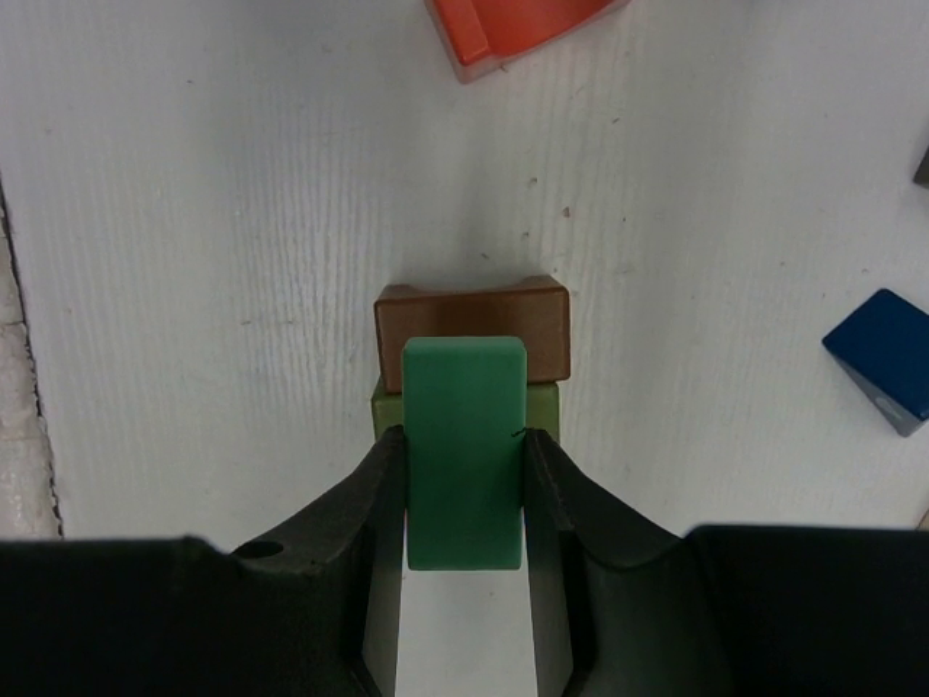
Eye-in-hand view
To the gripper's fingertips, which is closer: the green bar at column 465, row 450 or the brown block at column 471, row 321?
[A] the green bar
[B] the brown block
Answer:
A
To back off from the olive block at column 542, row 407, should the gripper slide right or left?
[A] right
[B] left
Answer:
B
